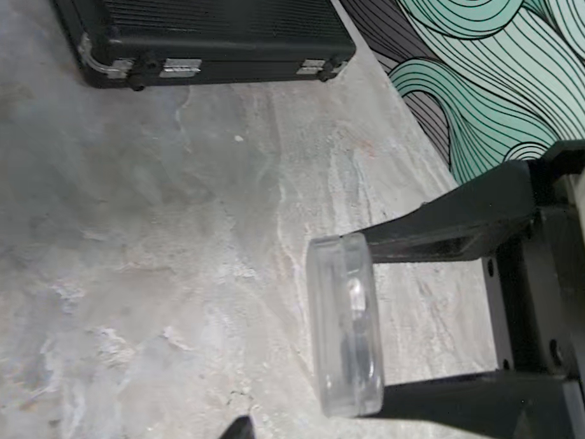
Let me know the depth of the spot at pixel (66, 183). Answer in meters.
Estimated at 0.364 m.
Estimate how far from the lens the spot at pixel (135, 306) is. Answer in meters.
Its depth is about 0.350 m.
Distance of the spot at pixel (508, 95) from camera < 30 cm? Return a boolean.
False
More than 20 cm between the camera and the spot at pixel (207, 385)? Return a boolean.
True
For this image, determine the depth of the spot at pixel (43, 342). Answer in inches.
That's 12.6 in.
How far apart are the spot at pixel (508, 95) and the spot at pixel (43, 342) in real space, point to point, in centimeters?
~60.3 cm
